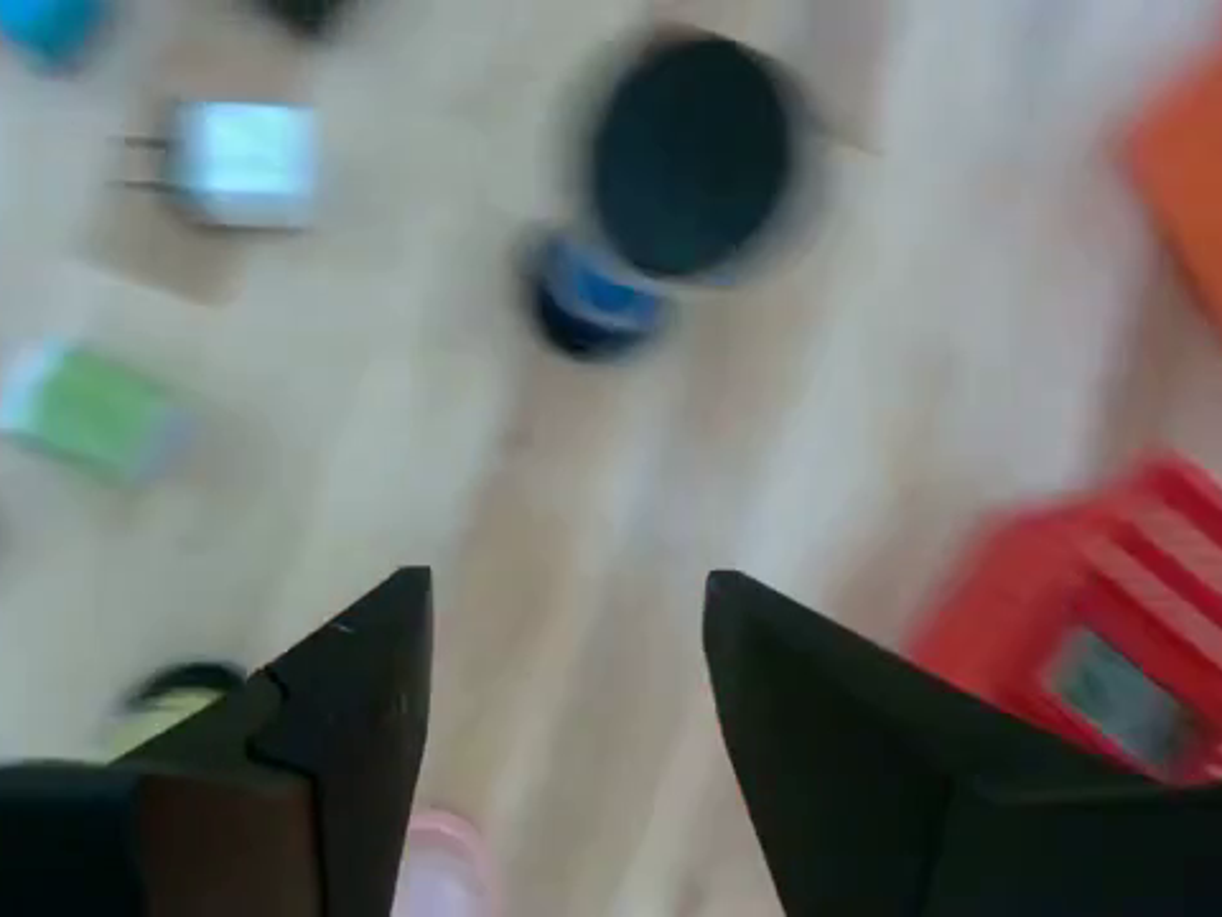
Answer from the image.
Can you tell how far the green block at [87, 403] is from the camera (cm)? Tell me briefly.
The distance between the lens and the green block at [87, 403] is 23.1 centimeters.
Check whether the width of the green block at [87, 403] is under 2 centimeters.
no
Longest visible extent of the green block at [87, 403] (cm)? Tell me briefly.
At its longest, the green block at [87, 403] measures roughly 5.5 centimeters.
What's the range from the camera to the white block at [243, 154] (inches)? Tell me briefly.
The depth of the white block at [243, 154] is 8.5 inches.
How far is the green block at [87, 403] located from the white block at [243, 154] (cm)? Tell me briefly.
The distance from the green block at [87, 403] to the white block at [243, 154] is 8.2 centimeters.
